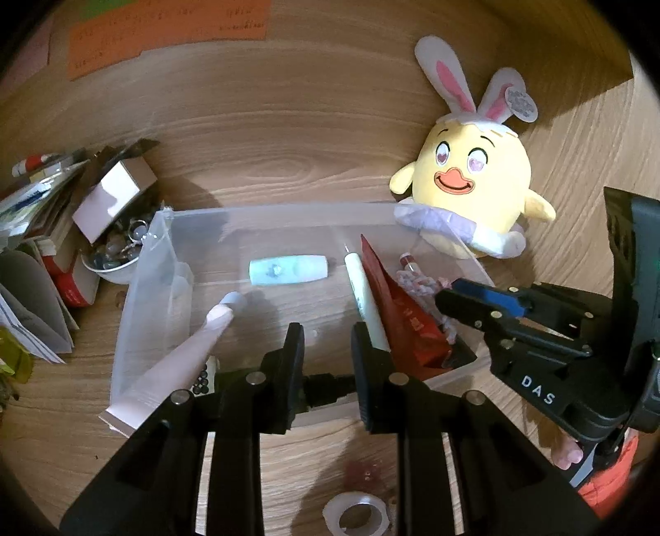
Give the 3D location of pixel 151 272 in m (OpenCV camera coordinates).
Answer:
(-0.124, 0.004, 0.145)

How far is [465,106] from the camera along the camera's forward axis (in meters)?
0.233

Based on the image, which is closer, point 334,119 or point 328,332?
point 328,332

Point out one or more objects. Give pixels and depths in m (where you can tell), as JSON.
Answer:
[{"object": "clear plastic bin", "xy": [165, 264]}, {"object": "tape roll", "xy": [357, 516]}, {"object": "white pen", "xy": [365, 297], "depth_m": 0.214}, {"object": "red packet", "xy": [404, 313], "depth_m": 0.169}, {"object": "pink cream tube", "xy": [182, 359], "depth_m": 0.112}, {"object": "pale blue tube", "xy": [288, 270], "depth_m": 0.226}]

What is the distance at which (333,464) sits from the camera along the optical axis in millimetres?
136

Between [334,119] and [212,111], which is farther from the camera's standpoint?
[334,119]

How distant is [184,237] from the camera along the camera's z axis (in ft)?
0.624

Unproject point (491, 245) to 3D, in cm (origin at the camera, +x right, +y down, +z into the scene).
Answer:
(16.2, -2.2, 21.6)

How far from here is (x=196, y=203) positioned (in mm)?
257

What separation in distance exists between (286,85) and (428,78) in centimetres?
17.4

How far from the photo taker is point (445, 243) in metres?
0.232

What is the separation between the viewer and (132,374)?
9.3 cm

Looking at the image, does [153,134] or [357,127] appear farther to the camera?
[357,127]

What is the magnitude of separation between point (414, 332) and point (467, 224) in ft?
0.437

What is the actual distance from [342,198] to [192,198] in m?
0.196

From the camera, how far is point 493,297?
0.475ft

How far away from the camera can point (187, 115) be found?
0.612 feet

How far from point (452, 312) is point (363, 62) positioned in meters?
0.261
